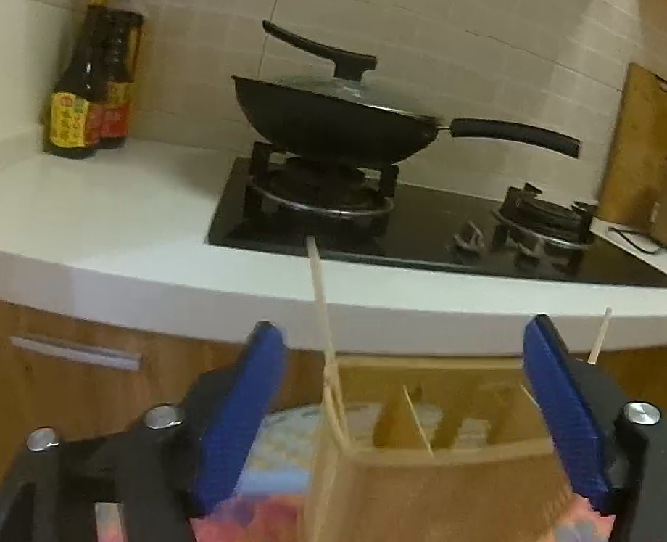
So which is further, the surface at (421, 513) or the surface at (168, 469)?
The surface at (421, 513) lies farther out.
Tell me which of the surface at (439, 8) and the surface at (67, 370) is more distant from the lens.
It's the surface at (439, 8).
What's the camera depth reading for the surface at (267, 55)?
About 0.819m from the camera.
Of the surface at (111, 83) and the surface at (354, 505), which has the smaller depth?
The surface at (354, 505) is closer to the camera.
